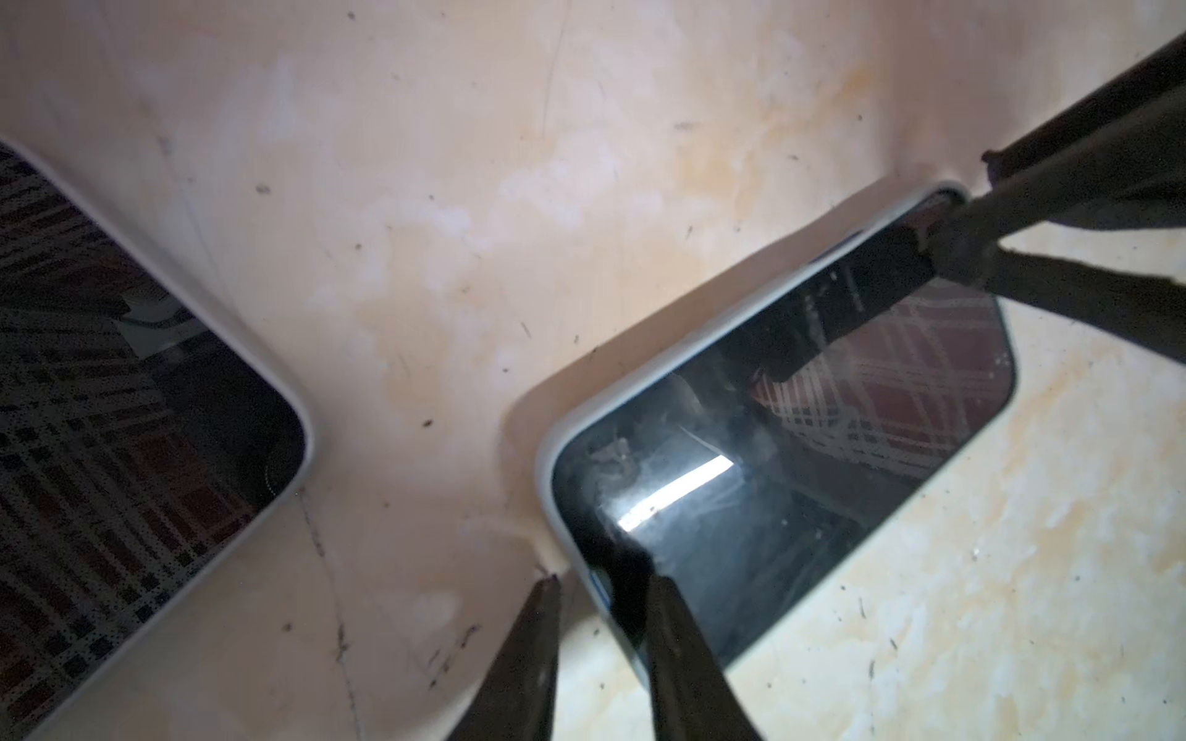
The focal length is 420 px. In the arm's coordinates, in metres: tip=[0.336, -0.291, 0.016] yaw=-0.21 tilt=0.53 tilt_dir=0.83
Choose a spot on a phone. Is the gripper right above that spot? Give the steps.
Phone: at (723, 474)
Spot straight below the gripper: (599, 607)
Error right in the image ≈ 0.030 m
Error up in the image ≈ 0.026 m
Image right, in the arm's axes = (cos(yaw), sin(yaw)) = (cos(-0.21), sin(-0.21)) = (0.978, -0.208)
Image up, in the arm's axes = (-sin(yaw), cos(yaw)) = (0.208, 0.978)
Move = error right × image right + error up × image up = 0.030 × (0.978, -0.208) + 0.026 × (0.208, 0.978) = (0.035, 0.019) m
Target = tip + move = (0.336, -0.291) + (0.035, 0.019) = (0.371, -0.272) m
Length of the move = √(0.035² + 0.019²) = 0.040 m
Lined up (within 0.02 m)? 0.040 ≥ 0.02, so no
